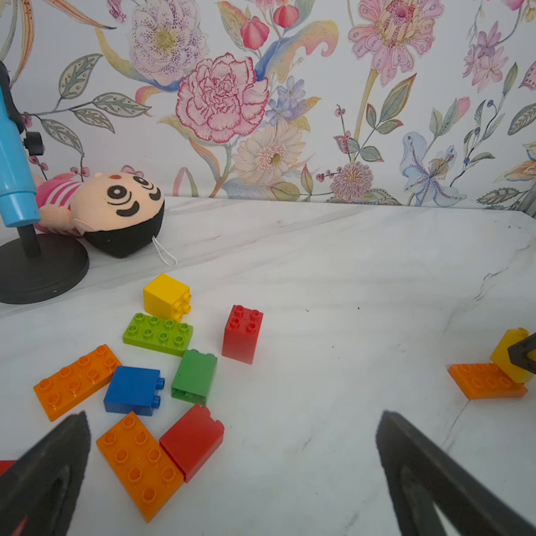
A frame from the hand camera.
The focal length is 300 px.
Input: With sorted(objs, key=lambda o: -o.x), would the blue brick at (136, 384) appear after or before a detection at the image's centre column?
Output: after
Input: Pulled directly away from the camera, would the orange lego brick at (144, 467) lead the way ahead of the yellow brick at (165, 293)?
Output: no
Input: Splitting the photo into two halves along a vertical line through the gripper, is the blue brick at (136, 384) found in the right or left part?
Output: left
